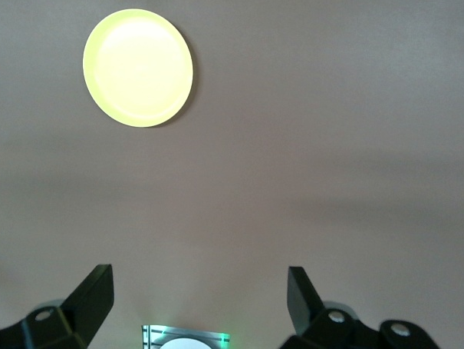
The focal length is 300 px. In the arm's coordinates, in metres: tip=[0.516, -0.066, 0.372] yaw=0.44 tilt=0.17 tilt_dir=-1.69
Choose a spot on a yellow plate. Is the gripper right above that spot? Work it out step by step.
Yellow plate: pixel (137, 56)
Spot straight below the gripper: (234, 144)
Error right in the picture ~ -0.161 m
Error up in the picture ~ 0.149 m
Picture right, in the arm's axes = (cos(yaw), sin(yaw)) = (cos(0.44), sin(0.44)) = (0.905, 0.426)
Picture up, in the arm's axes = (-sin(yaw), cos(yaw)) = (-0.426, 0.905)
Move = error right * picture right + error up * picture up = -0.161 * (0.905, 0.426) + 0.149 * (-0.426, 0.905) = (-0.209, 0.066) m
New position = tip + move = (0.516, -0.066) + (-0.209, 0.066) = (0.307, 0.000) m
Distance to move = sqrt((-0.209)**2 + 0.066**2) = 0.219 m
Lined up (within 0.02 m)? 0.219 >= 0.02, so no
